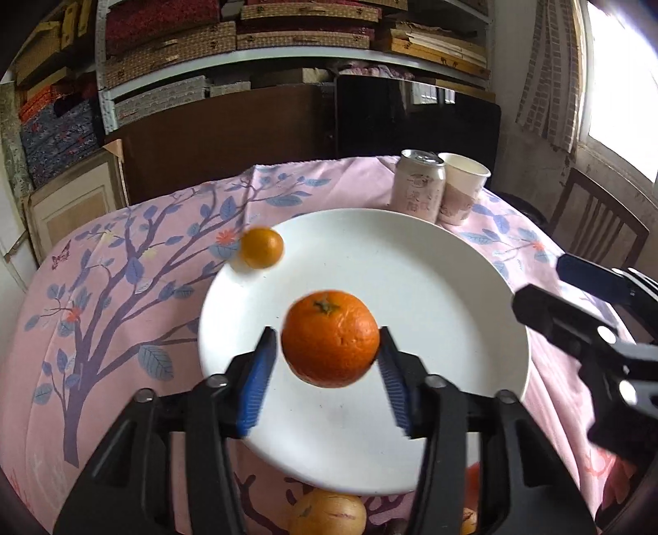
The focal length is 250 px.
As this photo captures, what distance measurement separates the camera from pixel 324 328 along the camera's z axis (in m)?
0.093

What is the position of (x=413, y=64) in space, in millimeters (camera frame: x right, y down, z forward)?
(407, -949, 822)

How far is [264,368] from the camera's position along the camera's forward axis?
0.094 metres

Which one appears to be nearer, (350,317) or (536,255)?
(350,317)

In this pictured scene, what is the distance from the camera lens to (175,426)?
0.060 metres

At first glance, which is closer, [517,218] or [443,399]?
[443,399]

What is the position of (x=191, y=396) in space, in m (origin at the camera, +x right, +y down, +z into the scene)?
(-0.043, 0.040, 0.065)

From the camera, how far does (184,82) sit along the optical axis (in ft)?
2.130

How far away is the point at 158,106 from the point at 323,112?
665mm

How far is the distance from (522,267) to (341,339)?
28.5 centimetres

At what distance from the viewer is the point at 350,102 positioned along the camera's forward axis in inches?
31.34

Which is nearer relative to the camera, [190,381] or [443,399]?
[443,399]

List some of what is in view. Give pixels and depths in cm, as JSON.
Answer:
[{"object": "white plate", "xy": [452, 288], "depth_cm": 22.0}, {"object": "orange", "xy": [330, 338], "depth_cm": 9.1}]

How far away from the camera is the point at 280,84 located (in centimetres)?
81.7

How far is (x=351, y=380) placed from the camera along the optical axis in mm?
96

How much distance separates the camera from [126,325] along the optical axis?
18.5 cm

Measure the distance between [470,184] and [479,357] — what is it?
207mm

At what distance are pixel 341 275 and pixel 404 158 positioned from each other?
0.158m
